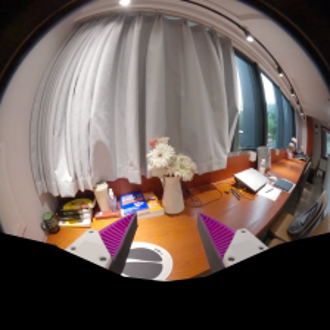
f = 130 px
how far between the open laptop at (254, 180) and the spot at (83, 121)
approximately 1202 mm
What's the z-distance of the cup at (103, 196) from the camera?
approximately 617 mm
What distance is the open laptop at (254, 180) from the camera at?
approximately 862 mm
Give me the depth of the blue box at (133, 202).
approximately 689 mm
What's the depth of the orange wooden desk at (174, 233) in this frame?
approximately 524 mm
